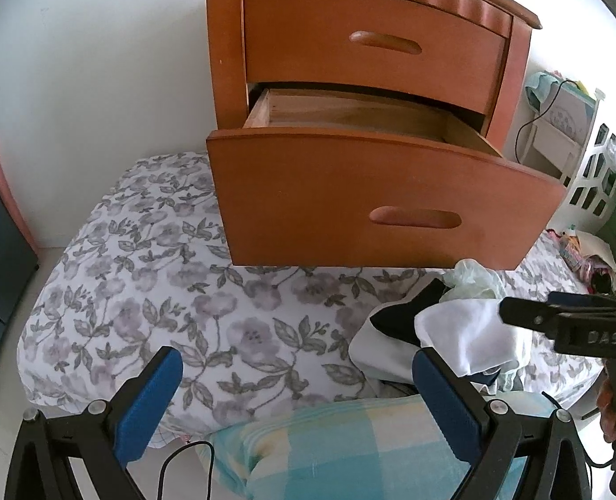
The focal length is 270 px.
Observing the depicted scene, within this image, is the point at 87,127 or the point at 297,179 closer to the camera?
the point at 297,179

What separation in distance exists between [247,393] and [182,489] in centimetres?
17.5

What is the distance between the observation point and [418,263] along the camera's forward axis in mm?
292

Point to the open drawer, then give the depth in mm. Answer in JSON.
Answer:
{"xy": [367, 119], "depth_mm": 463}

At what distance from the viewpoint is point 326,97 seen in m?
0.434

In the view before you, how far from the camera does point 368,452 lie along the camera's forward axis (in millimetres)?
150

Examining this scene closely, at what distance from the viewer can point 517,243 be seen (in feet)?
0.874

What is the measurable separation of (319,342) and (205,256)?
0.247 m

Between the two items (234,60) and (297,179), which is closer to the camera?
(297,179)

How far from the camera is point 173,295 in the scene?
1.298 ft

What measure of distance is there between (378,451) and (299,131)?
0.242 meters

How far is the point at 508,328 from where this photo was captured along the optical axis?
0.706 feet

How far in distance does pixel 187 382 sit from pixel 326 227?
265 millimetres

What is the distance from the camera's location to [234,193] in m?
0.223

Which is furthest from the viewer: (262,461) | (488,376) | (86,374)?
(86,374)

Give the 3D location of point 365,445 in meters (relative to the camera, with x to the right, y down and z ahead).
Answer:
(0.044, 0.140, 0.157)

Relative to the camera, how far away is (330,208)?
0.238 metres

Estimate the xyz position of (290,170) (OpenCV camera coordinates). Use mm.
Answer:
(-14, -64, 210)
